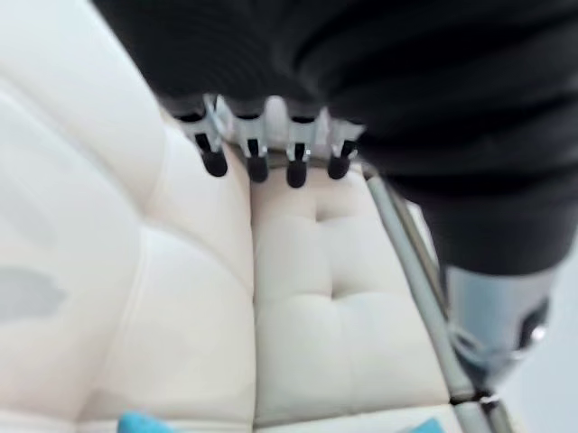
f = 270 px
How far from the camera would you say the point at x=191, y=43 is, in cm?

About 6.6 cm

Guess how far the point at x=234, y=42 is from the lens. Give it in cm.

About 6.4 cm

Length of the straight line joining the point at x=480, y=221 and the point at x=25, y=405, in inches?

About 8.4 in

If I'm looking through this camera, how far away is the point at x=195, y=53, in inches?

About 2.7 in

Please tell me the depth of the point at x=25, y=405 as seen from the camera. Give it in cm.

About 13.4 cm

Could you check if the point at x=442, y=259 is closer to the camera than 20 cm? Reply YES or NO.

YES

